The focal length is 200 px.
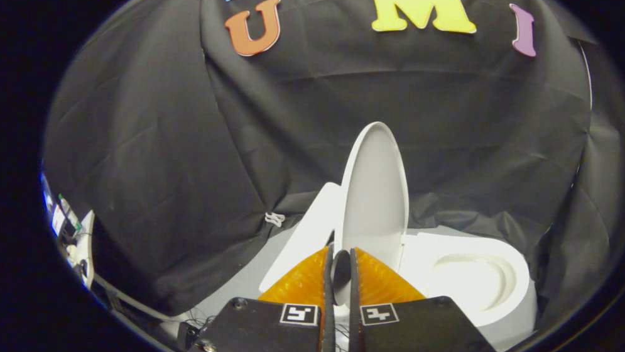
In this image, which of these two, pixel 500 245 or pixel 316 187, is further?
pixel 316 187

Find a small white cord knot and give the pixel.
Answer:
(275, 219)

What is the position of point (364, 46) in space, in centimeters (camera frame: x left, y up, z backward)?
(-17.6, 57.0, -60.1)

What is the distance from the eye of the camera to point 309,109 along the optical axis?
909 millimetres

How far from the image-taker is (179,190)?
3.021ft

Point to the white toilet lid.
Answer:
(374, 192)

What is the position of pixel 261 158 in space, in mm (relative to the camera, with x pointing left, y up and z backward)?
(304, 119, -1173)

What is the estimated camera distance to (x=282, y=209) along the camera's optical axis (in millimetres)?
1285

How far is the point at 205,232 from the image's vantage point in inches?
40.77

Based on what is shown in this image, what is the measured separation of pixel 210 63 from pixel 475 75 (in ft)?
4.285

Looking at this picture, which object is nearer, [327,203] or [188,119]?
[327,203]

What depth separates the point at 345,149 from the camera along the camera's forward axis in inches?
39.02

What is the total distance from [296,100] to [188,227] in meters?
0.982

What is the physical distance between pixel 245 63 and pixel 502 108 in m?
1.242

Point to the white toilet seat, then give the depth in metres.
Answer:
[470, 280], 0.353 metres

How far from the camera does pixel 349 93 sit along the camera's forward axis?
78.0 cm

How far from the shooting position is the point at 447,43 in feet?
1.447

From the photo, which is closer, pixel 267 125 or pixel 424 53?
pixel 424 53

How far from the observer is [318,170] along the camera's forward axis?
114.0 cm

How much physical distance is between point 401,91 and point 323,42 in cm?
39.9
